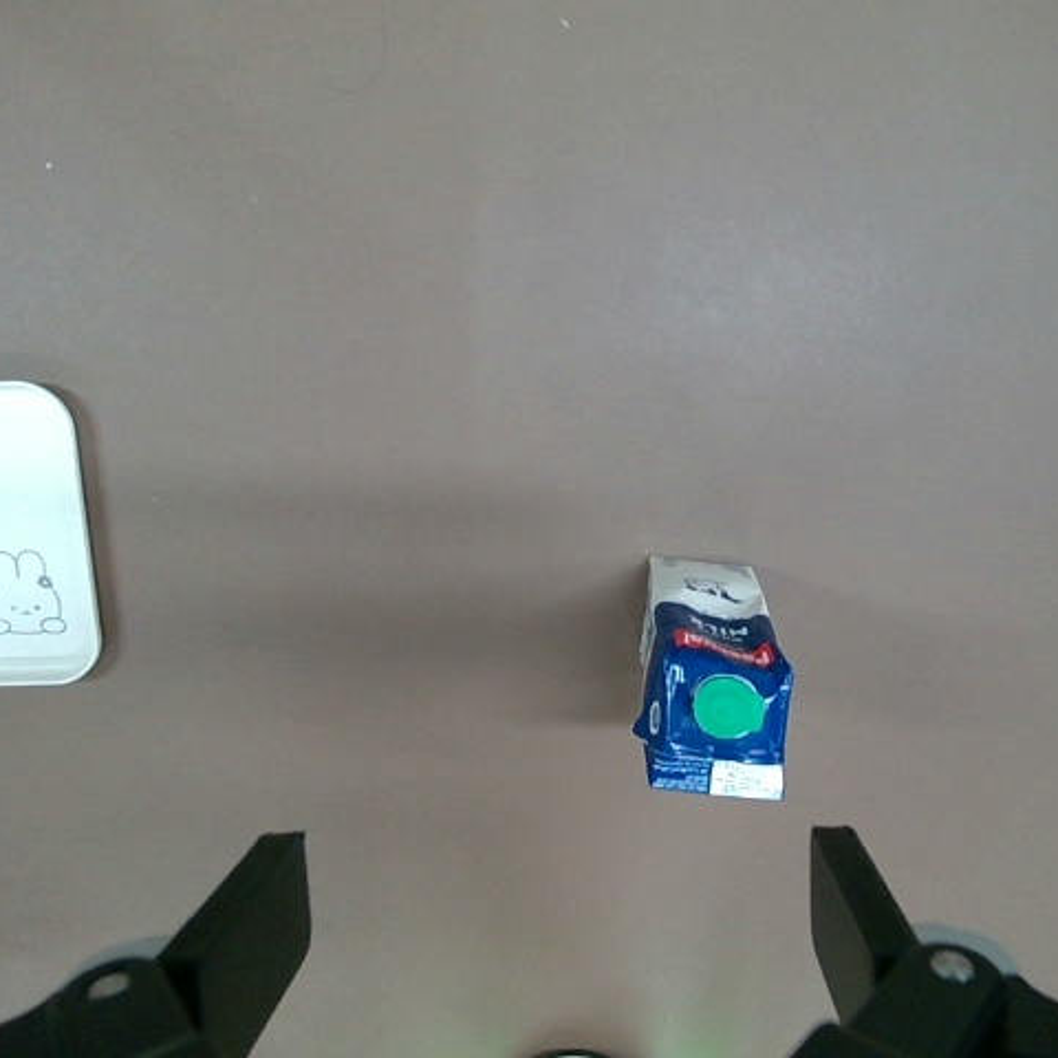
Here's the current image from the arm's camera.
the green cap width estimate: 1.4 inches
the green cap distance from viewpoint: 16.9 inches
